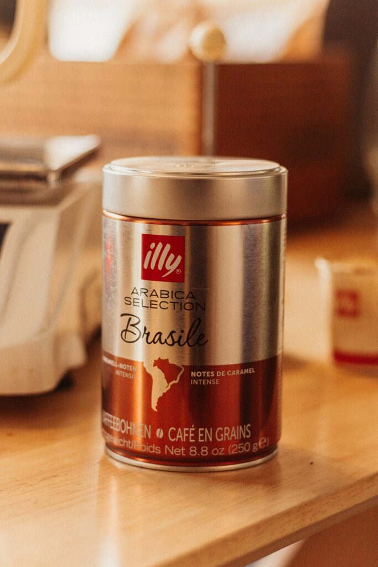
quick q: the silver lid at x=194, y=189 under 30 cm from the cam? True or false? false
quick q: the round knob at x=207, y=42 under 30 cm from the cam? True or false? false
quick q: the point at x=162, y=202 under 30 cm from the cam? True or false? false
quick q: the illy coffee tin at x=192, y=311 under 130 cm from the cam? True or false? true
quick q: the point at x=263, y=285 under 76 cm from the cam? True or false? true
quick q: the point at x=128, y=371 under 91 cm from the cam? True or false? true
